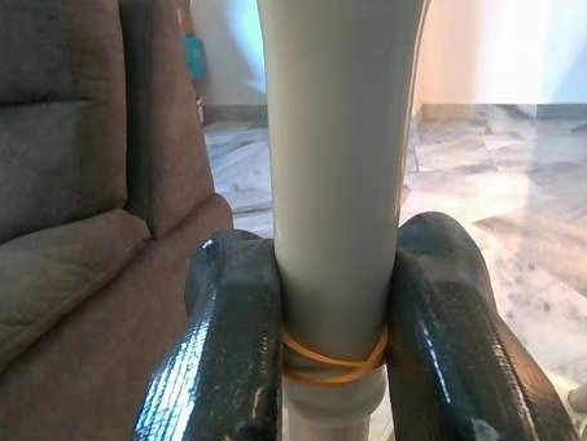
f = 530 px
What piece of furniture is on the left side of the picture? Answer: A brown sofa or armchair
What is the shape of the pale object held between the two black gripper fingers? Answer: It is long and roughly cylindrical, with a narrower lower end.
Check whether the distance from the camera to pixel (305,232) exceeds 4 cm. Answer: yes
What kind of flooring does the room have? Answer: The room has a shiny, marble-look floor with grey veining.
